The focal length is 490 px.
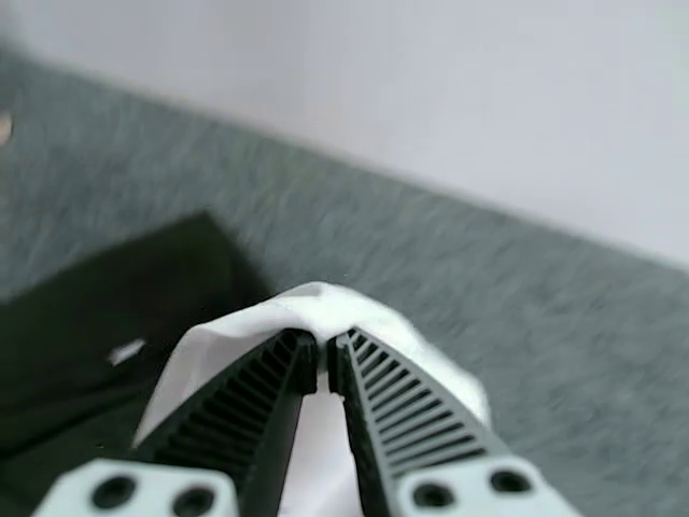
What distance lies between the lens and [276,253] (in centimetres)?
27.3

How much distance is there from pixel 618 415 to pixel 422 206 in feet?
0.503

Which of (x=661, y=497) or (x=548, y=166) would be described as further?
(x=548, y=166)

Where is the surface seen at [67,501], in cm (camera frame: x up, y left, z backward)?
(-3.4, 3.7, -6.7)

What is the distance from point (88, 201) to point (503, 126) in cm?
24.6

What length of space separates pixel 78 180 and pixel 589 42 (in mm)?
280

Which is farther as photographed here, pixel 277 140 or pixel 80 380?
pixel 277 140

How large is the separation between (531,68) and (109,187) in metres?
0.242

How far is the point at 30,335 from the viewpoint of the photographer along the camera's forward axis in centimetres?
24.1

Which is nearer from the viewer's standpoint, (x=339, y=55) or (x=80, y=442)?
(x=80, y=442)

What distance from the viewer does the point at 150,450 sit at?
0.082 meters

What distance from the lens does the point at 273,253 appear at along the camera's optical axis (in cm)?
27.3

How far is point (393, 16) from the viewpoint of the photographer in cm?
26.3

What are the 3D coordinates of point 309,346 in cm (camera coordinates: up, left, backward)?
(-2.2, 0.6, -11.8)

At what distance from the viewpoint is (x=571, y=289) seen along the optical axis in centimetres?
28.7

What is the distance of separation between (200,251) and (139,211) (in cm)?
4.3

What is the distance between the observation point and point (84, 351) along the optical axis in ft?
0.794

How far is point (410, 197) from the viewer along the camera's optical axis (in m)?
0.301

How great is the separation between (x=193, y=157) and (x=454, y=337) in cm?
18.5

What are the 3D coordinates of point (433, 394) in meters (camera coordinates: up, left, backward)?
(-0.028, -0.019, -0.098)

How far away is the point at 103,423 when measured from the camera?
0.749ft
